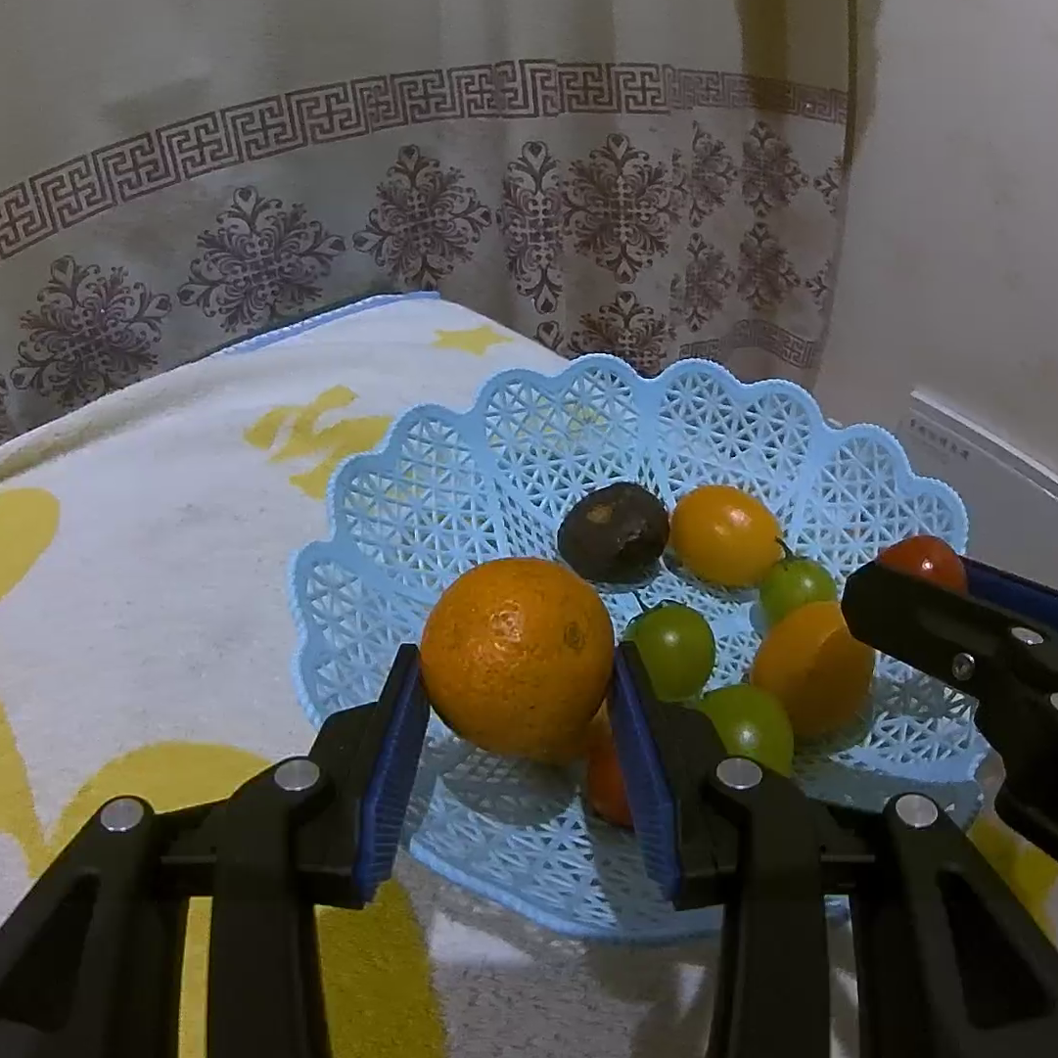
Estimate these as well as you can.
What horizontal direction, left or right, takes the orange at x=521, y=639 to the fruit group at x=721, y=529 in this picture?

right

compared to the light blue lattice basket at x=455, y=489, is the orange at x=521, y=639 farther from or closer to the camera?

closer

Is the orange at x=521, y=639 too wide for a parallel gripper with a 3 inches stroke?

No

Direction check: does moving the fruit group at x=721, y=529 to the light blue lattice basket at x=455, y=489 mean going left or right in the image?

left

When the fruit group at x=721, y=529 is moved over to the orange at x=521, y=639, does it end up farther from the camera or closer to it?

closer

